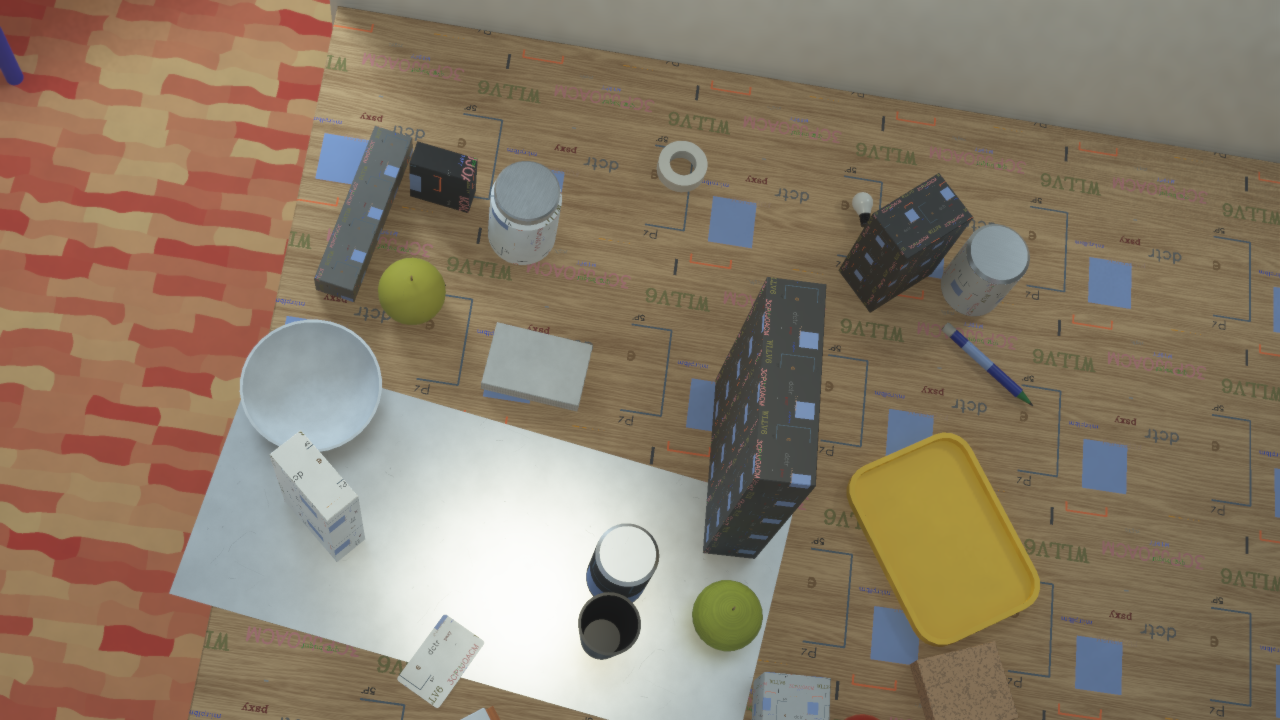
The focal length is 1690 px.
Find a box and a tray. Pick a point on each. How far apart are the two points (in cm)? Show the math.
Box: at (443, 177), depth ≈ 188.8 cm
Tray: at (942, 539), depth ≈ 189.7 cm
Offset across the image ≈ 69.1 cm
Depth offset = 189.7 - 188.8 = 0.9 cm
Total distance = √(offset across the image² + depth offset²) = √(69.1² + 0.9²) = 69.1 cm
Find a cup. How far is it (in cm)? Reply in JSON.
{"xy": [608, 625], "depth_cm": 182.0}
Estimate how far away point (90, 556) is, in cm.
251.2
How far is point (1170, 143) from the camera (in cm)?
210.7
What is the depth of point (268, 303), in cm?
267.2
